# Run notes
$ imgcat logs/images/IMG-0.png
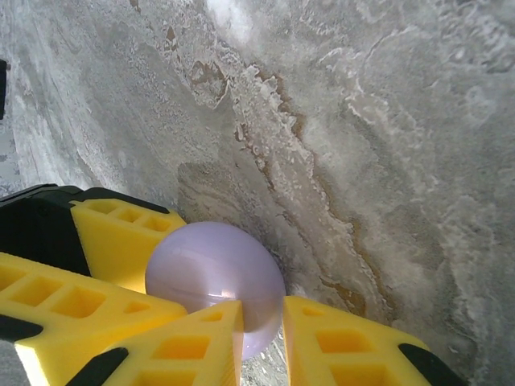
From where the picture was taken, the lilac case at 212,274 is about 0.093 meters away.
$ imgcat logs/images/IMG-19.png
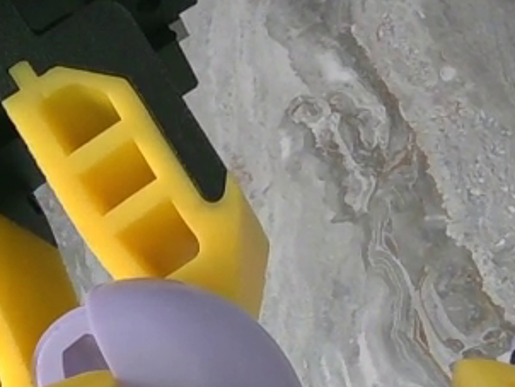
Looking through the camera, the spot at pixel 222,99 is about 0.493 meters away.
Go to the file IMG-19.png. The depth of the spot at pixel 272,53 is 0.487 meters.
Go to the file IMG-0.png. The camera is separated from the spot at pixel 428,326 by 0.074 meters.
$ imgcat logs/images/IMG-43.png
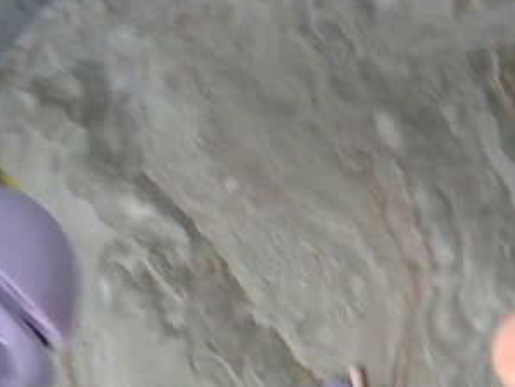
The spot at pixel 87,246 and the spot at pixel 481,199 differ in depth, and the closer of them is the spot at pixel 481,199.
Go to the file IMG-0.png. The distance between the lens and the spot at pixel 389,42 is 0.068 meters.
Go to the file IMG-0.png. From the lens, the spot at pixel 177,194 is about 0.146 meters away.
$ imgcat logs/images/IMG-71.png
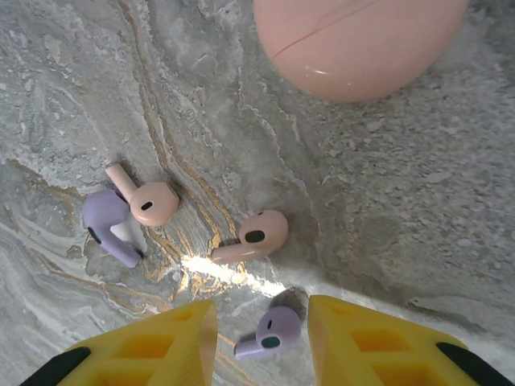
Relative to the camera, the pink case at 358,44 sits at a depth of 0.069 meters.
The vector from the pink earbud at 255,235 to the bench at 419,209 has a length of 0.048 meters.
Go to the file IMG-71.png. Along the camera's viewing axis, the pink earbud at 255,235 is 0.093 meters out.
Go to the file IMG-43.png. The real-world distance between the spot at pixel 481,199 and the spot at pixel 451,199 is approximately 0.017 meters.
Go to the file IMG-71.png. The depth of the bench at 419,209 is 0.092 meters.
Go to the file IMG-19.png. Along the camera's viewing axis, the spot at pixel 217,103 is 0.495 meters out.
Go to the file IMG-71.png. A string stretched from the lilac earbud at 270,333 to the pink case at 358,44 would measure 0.087 meters.
